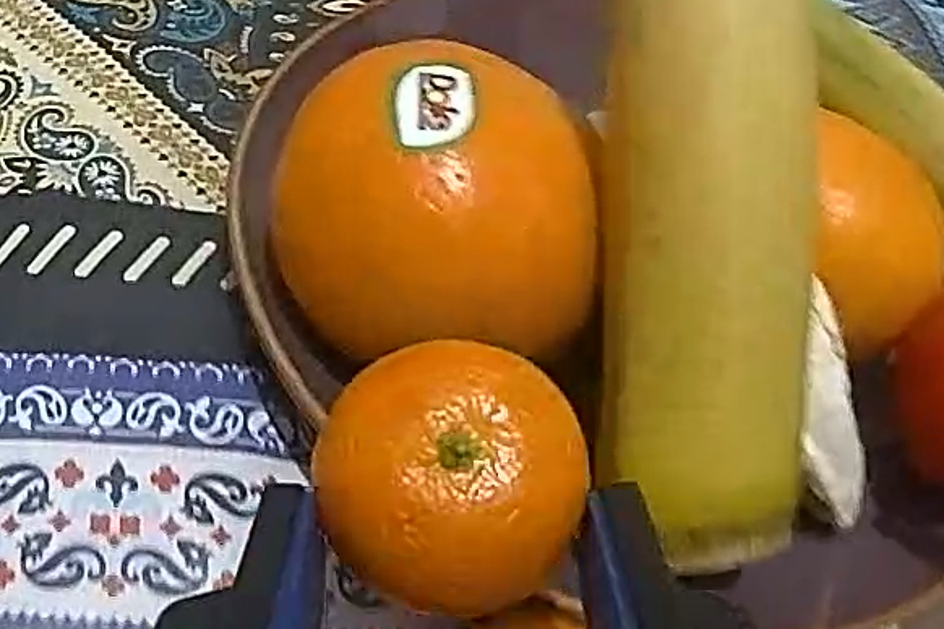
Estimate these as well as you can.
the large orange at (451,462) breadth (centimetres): 3.1
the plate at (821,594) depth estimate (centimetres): 17.4
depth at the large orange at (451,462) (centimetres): 10.8
